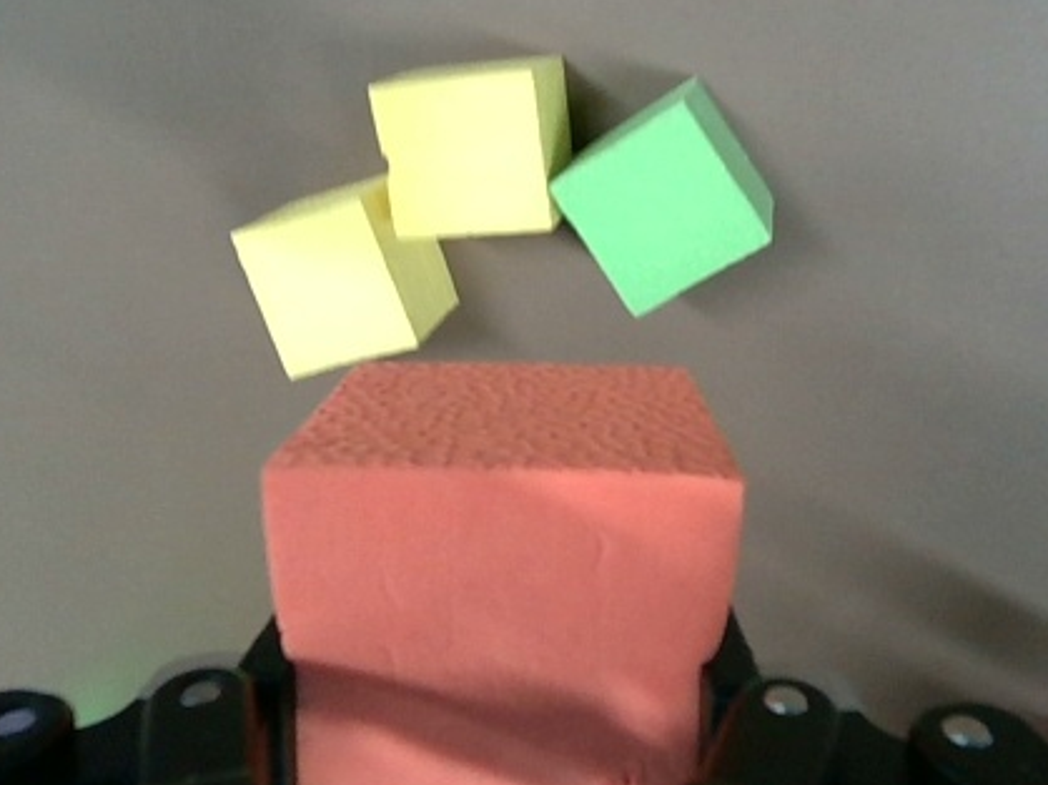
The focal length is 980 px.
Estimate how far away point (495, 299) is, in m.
0.442
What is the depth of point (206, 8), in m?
0.424
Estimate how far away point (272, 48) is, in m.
0.424
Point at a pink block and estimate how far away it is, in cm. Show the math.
Pixel: (502, 542)
Endpoints: (277, 613), (725, 613)
Span in pixels = 725 − 277 = 448 px
Real span ≈ 5.7 cm
Distance from the camera = focal length × real span / span in pixels = 980 × 5.7 / 448 = 12.5 cm
